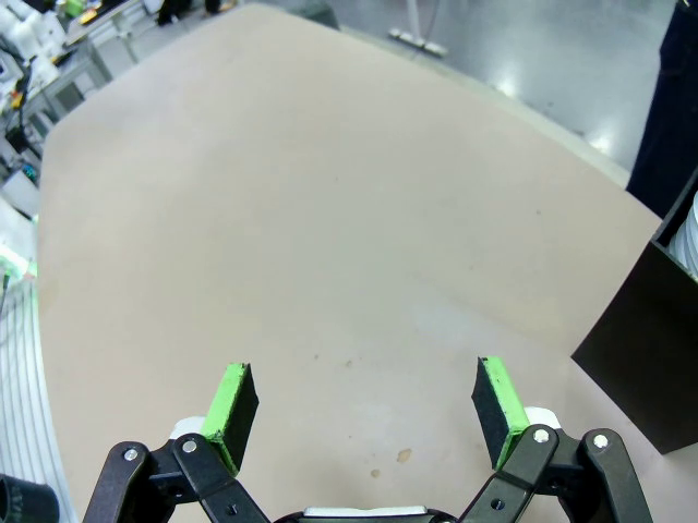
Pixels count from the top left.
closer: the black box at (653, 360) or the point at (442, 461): The black box at (653, 360)
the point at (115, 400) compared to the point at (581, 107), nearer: The point at (115, 400)
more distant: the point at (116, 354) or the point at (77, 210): The point at (77, 210)
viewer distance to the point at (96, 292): 0.387 m
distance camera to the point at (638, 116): 1.631 m
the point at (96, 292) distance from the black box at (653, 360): 0.504 m
